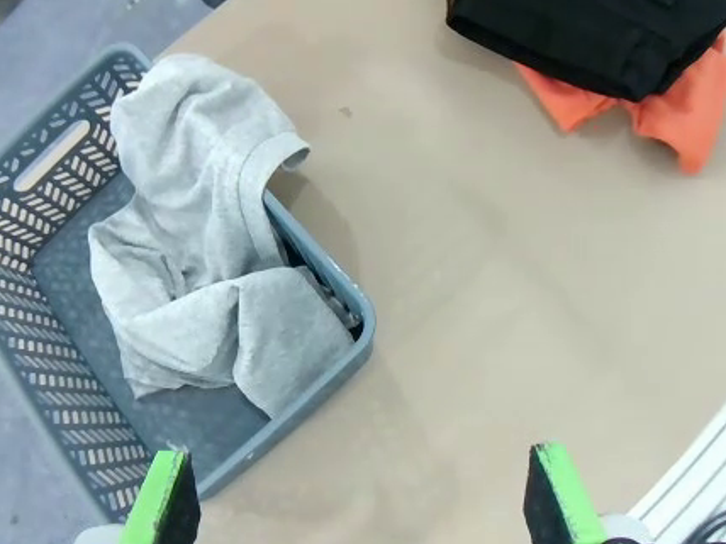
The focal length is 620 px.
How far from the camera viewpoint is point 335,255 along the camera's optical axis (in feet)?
1.640

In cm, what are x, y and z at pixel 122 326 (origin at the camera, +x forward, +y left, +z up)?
(38.6, 15.9, -3.6)

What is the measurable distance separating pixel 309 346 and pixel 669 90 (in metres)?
0.360

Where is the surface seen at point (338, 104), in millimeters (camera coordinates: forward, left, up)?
(532, 21, 149)

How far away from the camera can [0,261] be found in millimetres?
476

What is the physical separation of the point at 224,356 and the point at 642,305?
0.326 metres

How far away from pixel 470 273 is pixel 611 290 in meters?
0.117

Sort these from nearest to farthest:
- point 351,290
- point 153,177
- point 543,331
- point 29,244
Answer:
point 351,290, point 153,177, point 543,331, point 29,244

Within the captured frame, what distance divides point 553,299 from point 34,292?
0.450 m

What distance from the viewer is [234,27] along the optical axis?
56.6 centimetres

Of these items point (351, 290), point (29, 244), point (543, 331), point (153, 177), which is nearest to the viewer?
point (351, 290)

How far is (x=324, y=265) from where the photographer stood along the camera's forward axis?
37.2 cm

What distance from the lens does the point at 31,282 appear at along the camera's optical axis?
508 millimetres

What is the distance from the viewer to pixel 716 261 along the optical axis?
464mm

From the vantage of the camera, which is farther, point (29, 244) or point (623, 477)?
point (29, 244)

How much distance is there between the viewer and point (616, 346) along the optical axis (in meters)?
0.459

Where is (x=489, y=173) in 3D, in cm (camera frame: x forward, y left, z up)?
(50.2, -10.6, 8.2)

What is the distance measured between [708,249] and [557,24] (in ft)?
0.744

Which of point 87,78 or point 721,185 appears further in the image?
point 721,185

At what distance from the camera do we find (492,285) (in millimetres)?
481

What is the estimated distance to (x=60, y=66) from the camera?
1.640 metres

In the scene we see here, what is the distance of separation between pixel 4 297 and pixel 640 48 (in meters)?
0.540

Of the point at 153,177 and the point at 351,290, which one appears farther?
the point at 153,177
